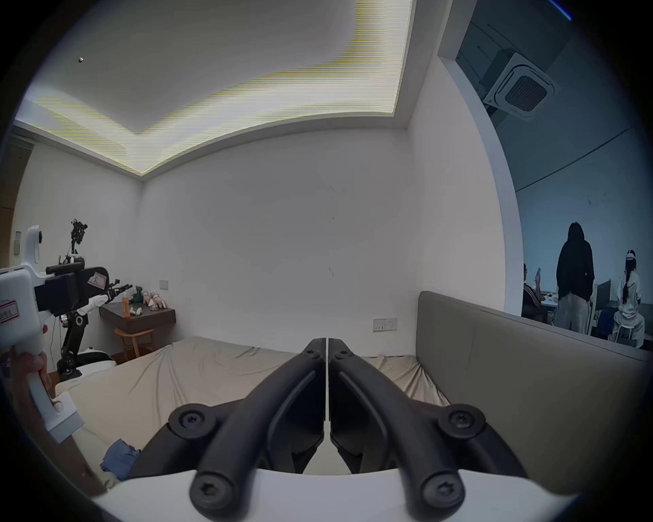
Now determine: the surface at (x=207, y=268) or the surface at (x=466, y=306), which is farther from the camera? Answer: surface at (x=207, y=268)
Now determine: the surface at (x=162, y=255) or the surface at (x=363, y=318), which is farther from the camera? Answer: surface at (x=162, y=255)
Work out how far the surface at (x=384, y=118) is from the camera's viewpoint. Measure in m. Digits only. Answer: 1.28
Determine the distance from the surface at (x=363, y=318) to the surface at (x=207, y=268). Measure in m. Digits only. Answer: 1.40
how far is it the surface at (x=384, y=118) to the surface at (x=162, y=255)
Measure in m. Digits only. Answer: 2.60
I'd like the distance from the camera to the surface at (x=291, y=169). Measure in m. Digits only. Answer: 1.49
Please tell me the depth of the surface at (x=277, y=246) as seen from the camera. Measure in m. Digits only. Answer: 1.46
